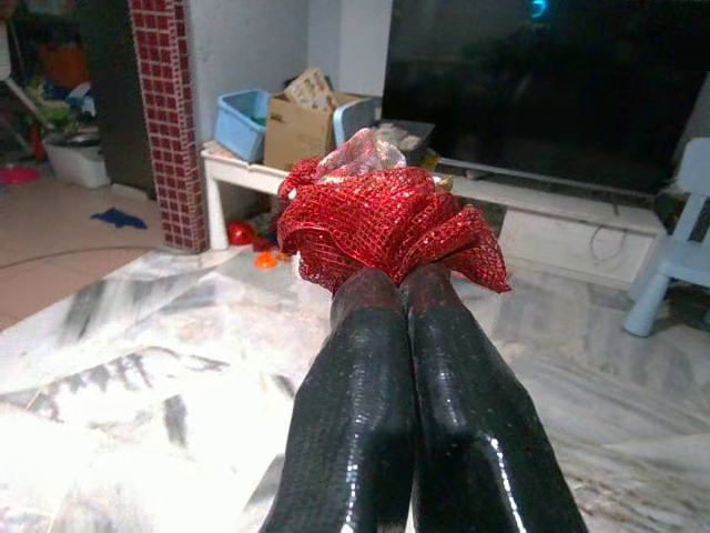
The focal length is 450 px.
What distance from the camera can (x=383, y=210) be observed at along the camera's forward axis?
10.8 cm

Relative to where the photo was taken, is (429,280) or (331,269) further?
(331,269)

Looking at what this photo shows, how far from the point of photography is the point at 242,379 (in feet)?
4.01

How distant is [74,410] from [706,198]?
1.99 metres

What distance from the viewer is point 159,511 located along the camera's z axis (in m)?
0.90

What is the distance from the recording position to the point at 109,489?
0.93 metres

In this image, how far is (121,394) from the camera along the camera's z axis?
1137 mm

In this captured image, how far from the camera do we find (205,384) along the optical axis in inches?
46.86

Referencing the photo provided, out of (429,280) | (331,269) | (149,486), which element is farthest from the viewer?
(149,486)

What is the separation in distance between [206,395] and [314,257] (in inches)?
45.71

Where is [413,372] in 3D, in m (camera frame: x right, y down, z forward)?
(0.009, 0.016, 0.066)

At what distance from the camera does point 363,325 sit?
0.07 meters

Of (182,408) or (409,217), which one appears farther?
(182,408)

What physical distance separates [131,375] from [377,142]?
126.6 cm

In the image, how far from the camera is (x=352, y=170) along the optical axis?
0.13m

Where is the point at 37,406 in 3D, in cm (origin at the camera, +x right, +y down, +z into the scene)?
(-77.0, 34.8, 108.5)

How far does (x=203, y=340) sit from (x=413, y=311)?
136.3 centimetres

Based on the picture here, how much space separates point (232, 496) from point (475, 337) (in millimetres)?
1035

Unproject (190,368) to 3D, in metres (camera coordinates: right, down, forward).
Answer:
(-0.456, 0.291, 1.240)

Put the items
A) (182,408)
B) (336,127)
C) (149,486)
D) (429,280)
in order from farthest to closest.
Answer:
1. (336,127)
2. (182,408)
3. (149,486)
4. (429,280)

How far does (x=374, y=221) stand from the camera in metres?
0.11

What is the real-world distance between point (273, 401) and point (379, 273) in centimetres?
114.7

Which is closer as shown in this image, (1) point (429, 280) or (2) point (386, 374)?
(2) point (386, 374)
